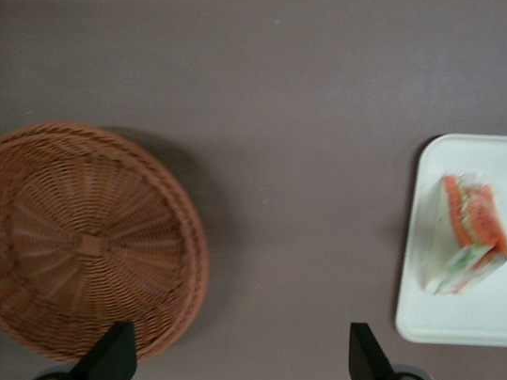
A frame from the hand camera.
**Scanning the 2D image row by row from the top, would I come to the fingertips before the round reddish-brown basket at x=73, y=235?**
No

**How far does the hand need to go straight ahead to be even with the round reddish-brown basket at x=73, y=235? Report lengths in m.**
0.284m

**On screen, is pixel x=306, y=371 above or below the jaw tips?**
Below

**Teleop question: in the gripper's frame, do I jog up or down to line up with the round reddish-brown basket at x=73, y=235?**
Down

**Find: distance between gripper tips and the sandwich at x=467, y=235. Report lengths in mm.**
292mm

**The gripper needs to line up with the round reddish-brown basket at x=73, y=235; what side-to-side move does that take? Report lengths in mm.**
Left 231mm

